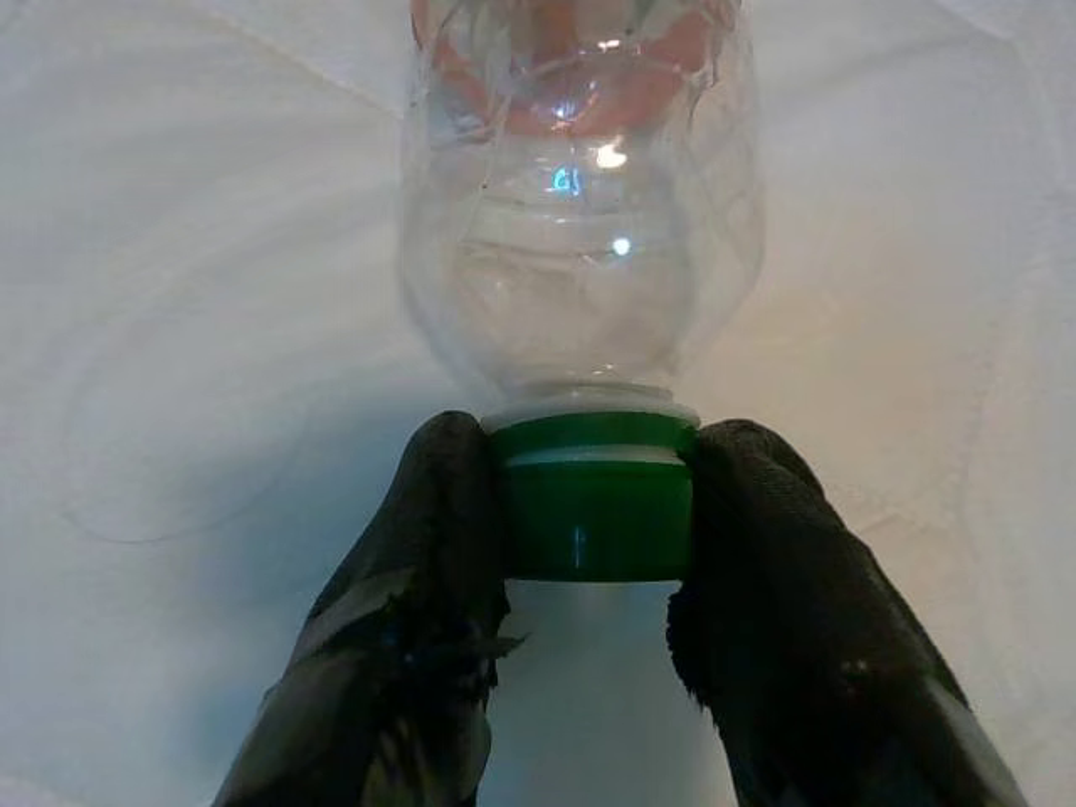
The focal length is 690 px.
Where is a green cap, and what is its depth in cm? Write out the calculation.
Position in the image: (592, 495)
Endpoints: (501, 495), (691, 495)
Apparent span = 691 - 501 = 190 px
True span ≈ 2.3 cm
Depth = focal length * true span / apparent span = 690 * 2.3 / 190 = 8.4 cm
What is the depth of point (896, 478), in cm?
12.7
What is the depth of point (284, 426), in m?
0.114
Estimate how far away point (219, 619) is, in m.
0.105
